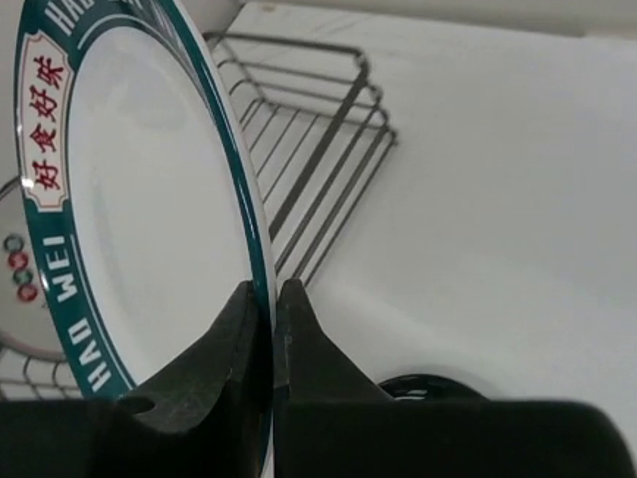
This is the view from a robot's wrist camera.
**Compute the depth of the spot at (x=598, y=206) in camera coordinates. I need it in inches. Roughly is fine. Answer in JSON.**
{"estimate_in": 16}

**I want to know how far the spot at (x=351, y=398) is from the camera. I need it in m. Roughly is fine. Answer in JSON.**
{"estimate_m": 0.08}

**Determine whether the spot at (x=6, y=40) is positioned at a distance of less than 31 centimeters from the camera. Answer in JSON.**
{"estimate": false}

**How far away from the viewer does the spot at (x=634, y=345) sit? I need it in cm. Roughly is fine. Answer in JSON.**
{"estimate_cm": 36}

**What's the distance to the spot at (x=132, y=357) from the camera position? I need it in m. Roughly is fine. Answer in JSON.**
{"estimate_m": 0.24}

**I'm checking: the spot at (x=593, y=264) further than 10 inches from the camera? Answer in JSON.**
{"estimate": true}

